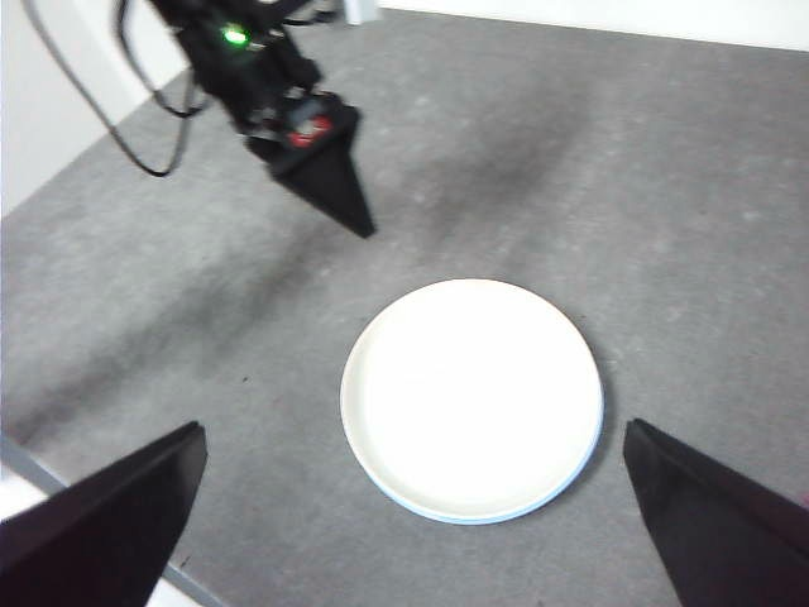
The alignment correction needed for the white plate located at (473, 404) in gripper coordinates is 5 cm right and 18 cm down.
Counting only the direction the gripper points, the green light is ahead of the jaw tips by 26 cm.
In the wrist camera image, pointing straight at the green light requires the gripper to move up.
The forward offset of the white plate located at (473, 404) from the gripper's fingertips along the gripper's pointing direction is 31 cm.
